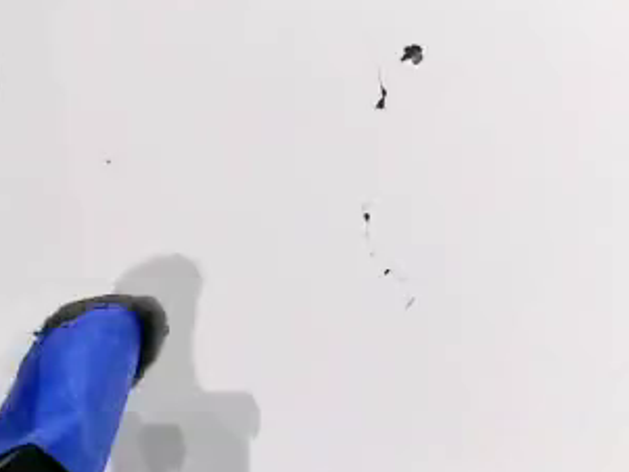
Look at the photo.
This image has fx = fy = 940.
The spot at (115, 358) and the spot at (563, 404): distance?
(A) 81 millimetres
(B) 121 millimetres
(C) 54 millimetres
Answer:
(C)
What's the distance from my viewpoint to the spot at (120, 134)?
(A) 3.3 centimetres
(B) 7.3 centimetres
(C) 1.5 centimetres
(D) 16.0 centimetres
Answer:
(D)
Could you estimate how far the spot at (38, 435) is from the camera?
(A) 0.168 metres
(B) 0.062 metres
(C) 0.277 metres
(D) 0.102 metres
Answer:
(D)
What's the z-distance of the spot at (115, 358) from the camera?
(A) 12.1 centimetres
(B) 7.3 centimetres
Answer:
(A)
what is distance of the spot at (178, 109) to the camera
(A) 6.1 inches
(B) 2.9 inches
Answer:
(A)
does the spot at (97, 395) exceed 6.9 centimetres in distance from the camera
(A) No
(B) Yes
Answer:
(B)
